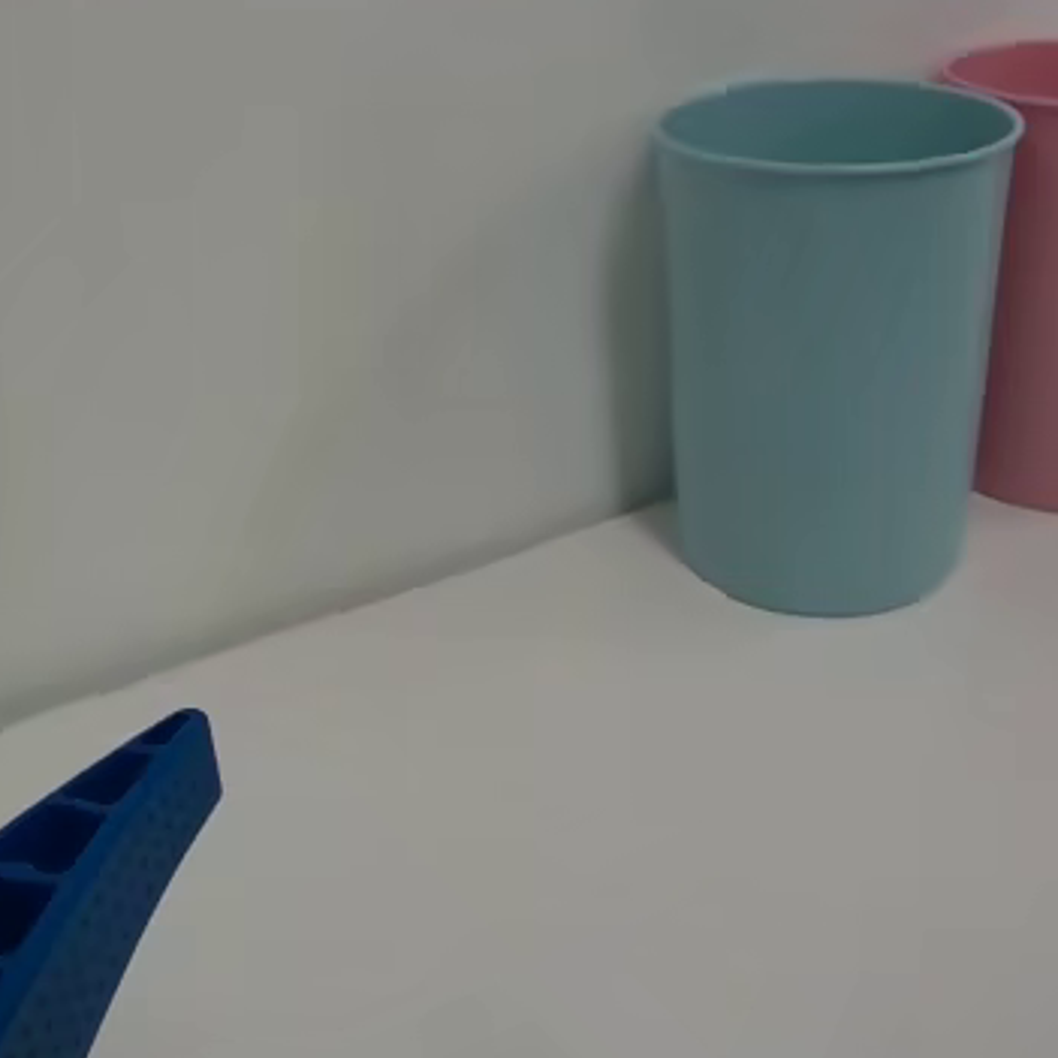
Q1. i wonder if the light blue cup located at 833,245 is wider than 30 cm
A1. No.

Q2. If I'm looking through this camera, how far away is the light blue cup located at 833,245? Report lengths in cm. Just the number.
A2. 48.0

